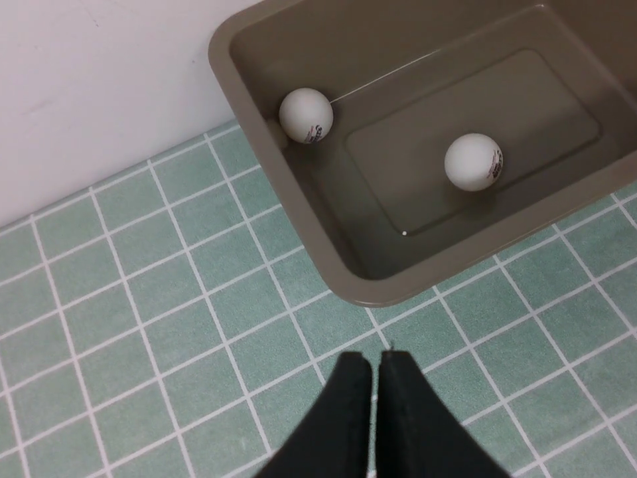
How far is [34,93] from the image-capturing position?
1.283 ft

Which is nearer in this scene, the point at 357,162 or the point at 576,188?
the point at 576,188

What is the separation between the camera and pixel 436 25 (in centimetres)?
46.4

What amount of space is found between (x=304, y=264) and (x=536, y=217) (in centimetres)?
16.9

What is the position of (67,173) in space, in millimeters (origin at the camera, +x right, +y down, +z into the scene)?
(-185, -48, 461)

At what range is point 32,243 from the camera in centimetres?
46.2

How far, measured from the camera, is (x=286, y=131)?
1.476 feet

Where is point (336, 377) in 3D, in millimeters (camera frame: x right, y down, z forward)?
(3, 24, 102)

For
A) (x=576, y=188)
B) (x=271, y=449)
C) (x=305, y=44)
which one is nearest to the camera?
(x=576, y=188)

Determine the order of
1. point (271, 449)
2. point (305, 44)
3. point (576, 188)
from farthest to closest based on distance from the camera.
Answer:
1. point (305, 44)
2. point (271, 449)
3. point (576, 188)

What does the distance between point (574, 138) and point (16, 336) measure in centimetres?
42.3

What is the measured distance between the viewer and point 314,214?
340mm

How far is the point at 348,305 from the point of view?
40.7 cm

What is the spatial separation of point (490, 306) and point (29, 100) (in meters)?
0.324

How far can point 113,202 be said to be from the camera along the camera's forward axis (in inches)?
18.44

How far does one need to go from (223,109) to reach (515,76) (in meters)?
0.231

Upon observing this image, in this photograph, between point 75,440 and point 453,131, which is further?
point 453,131

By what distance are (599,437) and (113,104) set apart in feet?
1.254

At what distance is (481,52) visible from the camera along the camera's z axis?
48.2cm

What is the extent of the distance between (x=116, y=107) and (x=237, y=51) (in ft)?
0.312

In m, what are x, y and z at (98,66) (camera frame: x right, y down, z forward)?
(-0.139, -0.110, 0.395)

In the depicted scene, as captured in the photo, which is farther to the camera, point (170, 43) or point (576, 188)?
point (170, 43)

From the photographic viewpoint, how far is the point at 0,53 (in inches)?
14.14
